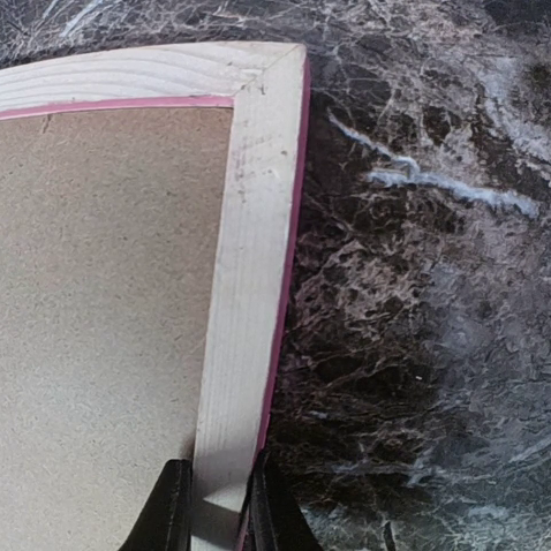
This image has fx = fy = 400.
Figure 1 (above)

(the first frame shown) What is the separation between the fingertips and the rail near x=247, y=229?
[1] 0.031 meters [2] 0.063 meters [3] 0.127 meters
[2] 0.063 meters
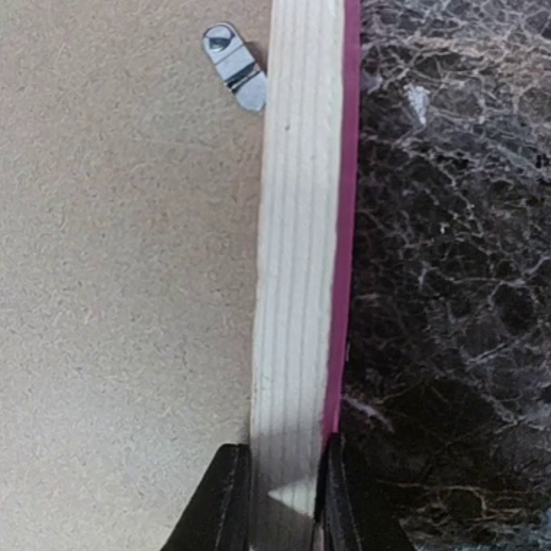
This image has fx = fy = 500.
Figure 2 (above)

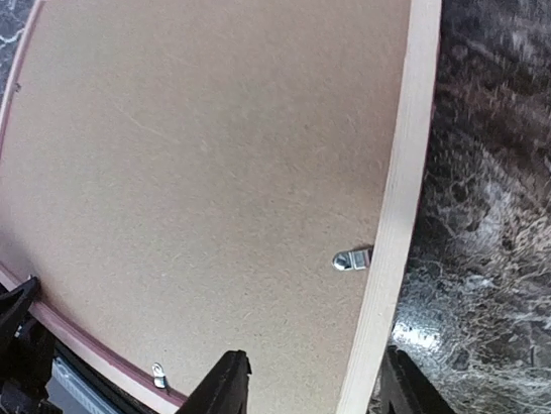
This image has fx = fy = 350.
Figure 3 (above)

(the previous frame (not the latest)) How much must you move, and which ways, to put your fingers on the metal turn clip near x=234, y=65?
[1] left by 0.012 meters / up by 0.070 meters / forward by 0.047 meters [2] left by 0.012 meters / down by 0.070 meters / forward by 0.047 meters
[1] left by 0.012 meters / up by 0.070 meters / forward by 0.047 meters
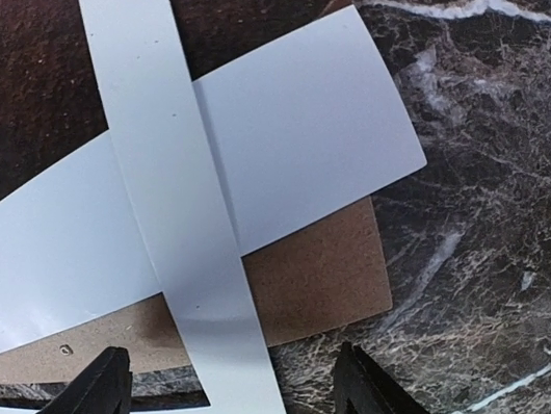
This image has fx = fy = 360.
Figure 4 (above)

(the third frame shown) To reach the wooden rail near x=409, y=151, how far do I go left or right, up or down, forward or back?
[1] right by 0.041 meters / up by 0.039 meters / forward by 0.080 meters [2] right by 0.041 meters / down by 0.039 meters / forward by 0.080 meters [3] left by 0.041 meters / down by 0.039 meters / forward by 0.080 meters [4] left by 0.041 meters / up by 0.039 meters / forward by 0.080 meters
[1] right by 0.041 meters / up by 0.039 meters / forward by 0.080 meters
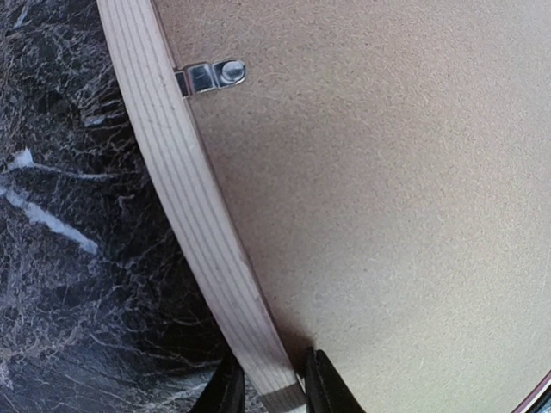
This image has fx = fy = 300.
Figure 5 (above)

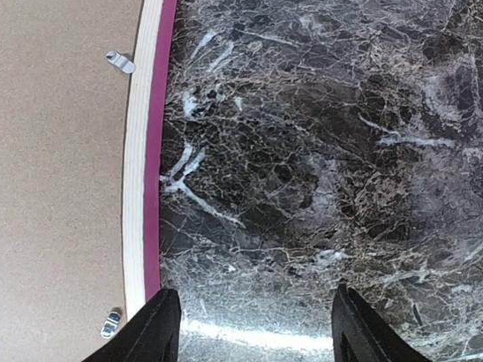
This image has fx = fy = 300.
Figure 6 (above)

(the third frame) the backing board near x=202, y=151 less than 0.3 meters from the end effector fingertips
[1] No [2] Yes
[2] Yes
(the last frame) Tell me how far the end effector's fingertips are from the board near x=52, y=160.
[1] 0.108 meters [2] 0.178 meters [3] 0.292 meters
[2] 0.178 meters
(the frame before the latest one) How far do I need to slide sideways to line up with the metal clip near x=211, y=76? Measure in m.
left by 0.019 meters
